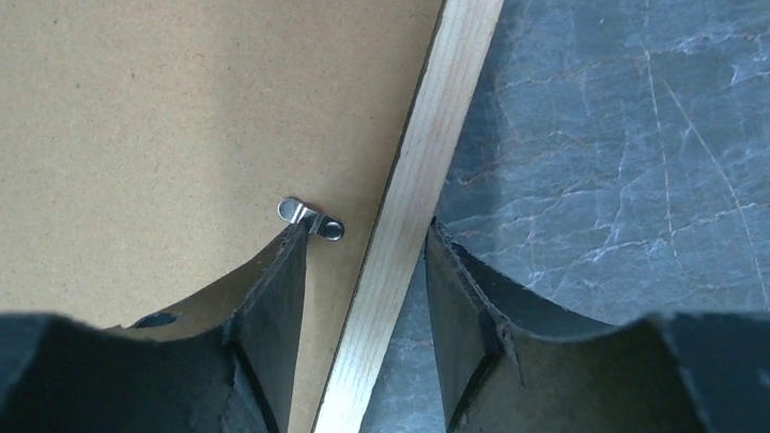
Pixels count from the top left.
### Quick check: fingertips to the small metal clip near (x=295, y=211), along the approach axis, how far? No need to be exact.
1cm

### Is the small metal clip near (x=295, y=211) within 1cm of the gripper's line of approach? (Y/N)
N

